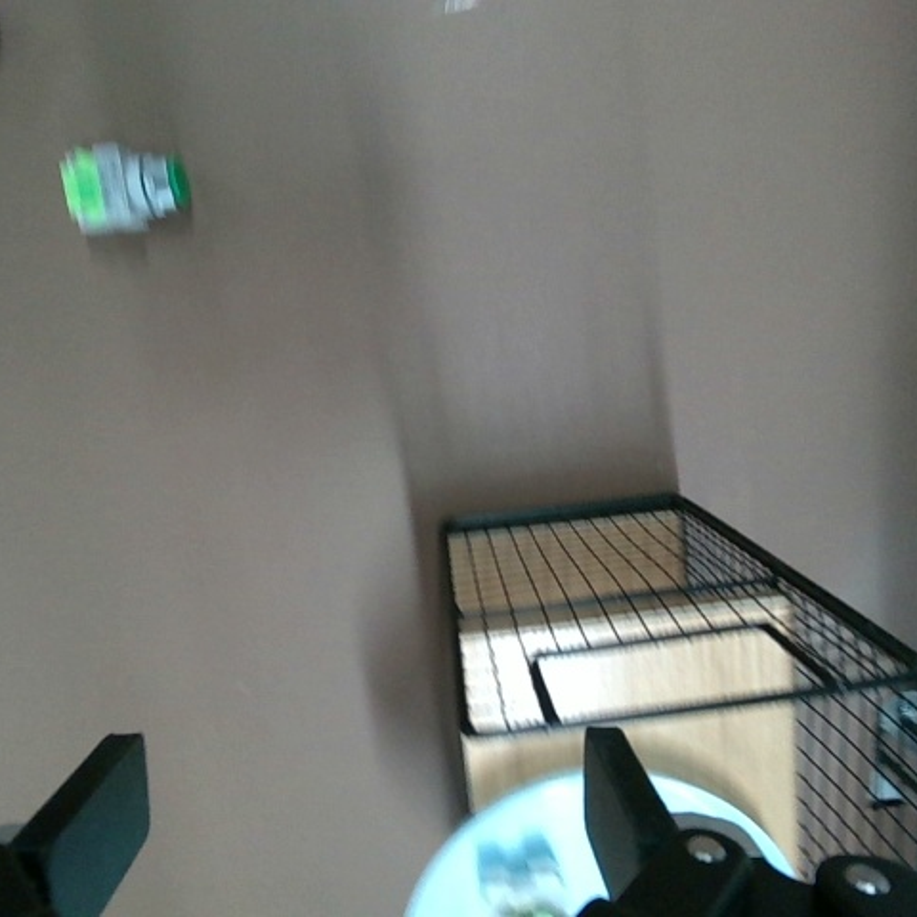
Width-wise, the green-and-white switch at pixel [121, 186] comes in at 2 inches.
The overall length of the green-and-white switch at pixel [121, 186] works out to 3 inches.
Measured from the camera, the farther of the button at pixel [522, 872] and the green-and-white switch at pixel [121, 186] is the green-and-white switch.
